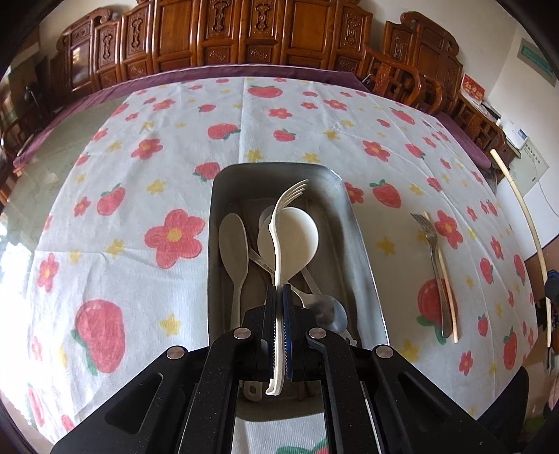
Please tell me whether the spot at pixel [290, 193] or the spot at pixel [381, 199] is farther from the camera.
The spot at pixel [381, 199], I'd say.
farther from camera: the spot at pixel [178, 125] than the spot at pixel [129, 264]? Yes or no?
yes
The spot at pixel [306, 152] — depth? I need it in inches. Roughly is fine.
Close to 12 inches.
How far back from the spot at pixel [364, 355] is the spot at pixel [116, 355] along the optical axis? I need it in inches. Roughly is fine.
3 inches, approximately.
